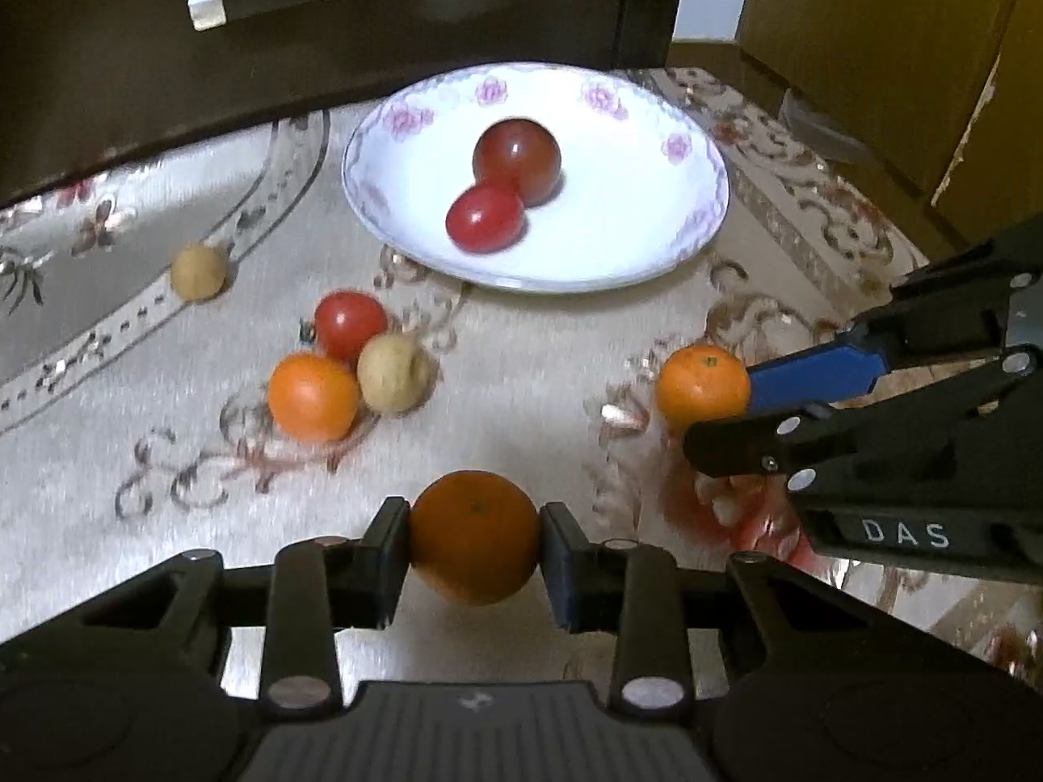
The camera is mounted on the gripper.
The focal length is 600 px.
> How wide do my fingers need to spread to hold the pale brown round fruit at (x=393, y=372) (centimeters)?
about 2.9 cm
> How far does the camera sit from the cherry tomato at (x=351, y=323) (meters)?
about 0.221 m
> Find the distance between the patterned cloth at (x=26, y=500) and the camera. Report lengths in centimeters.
about 19.1 cm
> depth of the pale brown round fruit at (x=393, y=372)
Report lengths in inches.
about 8.3 in
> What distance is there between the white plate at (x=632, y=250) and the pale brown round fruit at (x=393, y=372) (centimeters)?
about 12.7 cm
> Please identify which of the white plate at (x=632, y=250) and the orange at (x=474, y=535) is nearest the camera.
the orange
